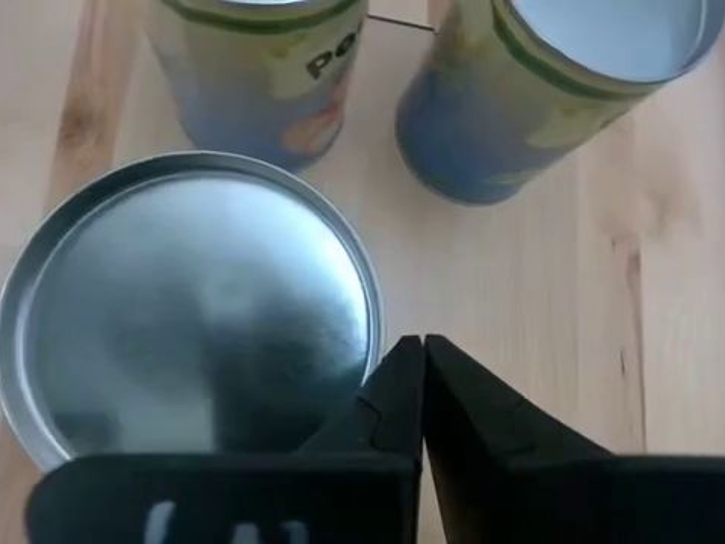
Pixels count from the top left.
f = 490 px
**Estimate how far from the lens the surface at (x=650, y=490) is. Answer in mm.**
Somewhere near 34 mm.

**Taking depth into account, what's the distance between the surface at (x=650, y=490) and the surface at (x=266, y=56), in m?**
Around 0.124 m.

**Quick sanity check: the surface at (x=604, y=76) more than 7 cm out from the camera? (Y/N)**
Y.

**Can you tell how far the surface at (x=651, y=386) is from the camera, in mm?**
That's 260 mm.

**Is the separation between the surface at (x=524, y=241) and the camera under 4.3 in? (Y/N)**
N.

